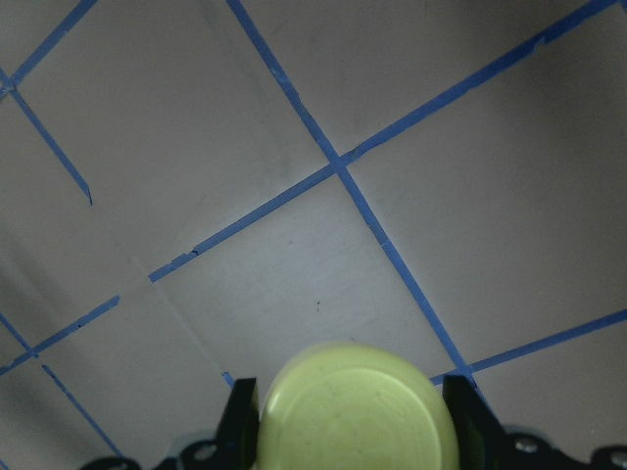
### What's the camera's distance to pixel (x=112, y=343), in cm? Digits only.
55.7

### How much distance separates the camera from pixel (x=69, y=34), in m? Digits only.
0.420

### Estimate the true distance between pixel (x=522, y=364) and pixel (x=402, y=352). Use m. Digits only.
0.114

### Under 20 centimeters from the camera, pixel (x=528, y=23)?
No.

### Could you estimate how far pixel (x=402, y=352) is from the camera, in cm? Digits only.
46.4

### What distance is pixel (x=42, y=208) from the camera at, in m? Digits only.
0.504

